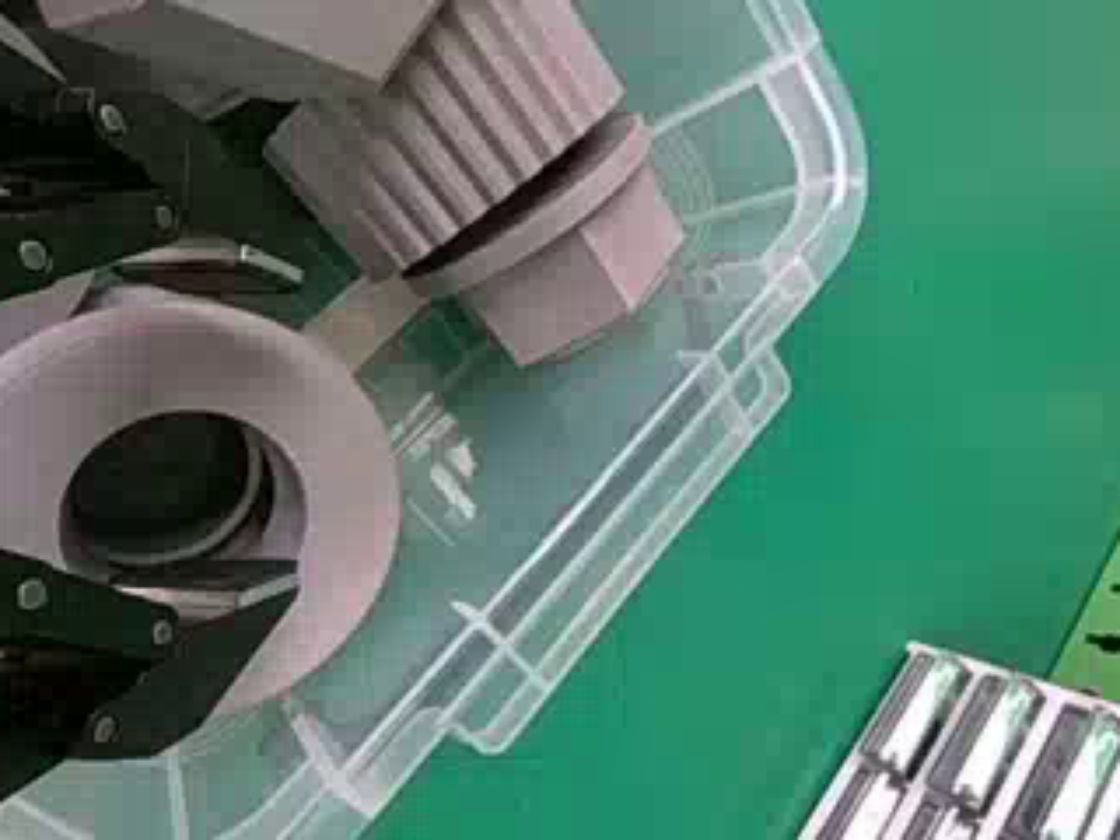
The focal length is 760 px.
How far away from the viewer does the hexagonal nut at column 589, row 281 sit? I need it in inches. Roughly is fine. 10 inches
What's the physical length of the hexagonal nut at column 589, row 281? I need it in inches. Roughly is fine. 3 inches
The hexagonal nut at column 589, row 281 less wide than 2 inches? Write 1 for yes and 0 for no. 1
